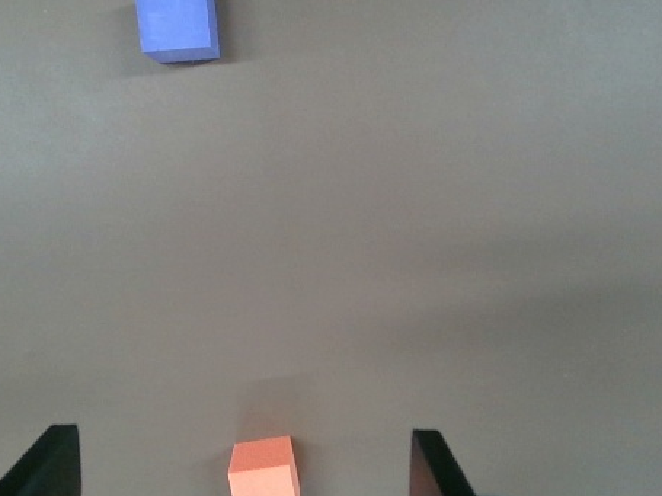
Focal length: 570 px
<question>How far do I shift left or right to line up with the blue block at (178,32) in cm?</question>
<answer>My estimate is 7.8cm to the left.</answer>
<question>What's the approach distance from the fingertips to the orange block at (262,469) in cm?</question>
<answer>35.5cm more.</answer>
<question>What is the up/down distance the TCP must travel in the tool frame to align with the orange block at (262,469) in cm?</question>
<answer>A correction of 20.8cm down.</answer>
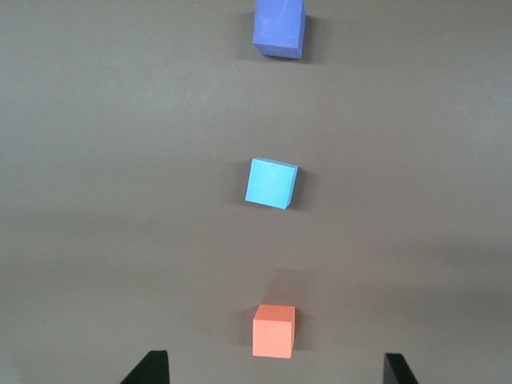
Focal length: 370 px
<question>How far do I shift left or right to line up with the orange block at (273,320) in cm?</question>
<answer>My estimate is 3.3cm to the left.</answer>
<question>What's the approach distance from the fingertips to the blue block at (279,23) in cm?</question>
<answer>34.1cm more.</answer>
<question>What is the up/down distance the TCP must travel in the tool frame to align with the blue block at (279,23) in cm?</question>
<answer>A correction of 28.7cm up.</answer>
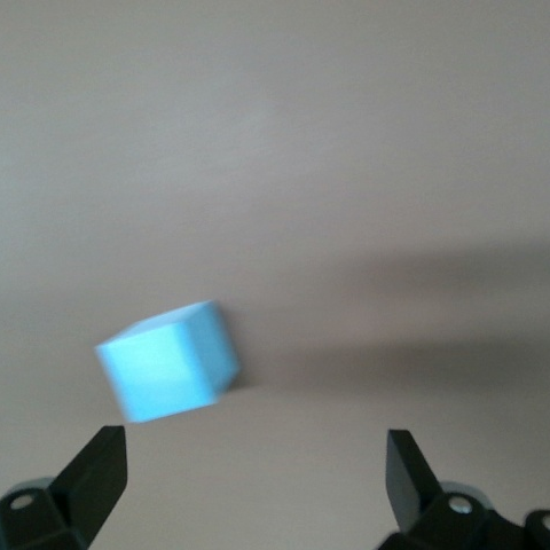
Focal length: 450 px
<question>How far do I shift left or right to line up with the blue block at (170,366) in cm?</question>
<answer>My estimate is 6.4cm to the left.</answer>
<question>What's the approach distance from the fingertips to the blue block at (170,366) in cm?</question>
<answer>12.0cm more.</answer>
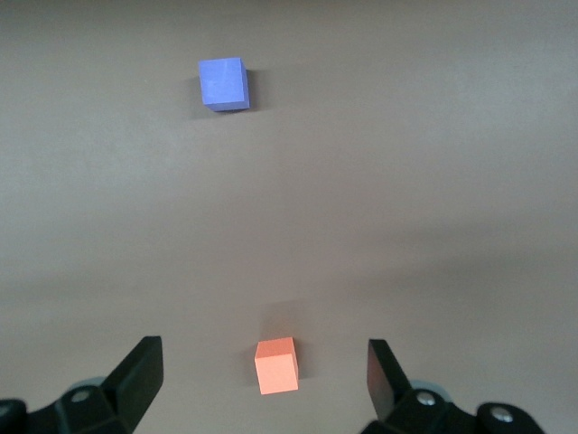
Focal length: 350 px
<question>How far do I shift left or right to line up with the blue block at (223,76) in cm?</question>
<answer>My estimate is 8.1cm to the left.</answer>
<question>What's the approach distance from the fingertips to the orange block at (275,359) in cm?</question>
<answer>36.9cm more.</answer>
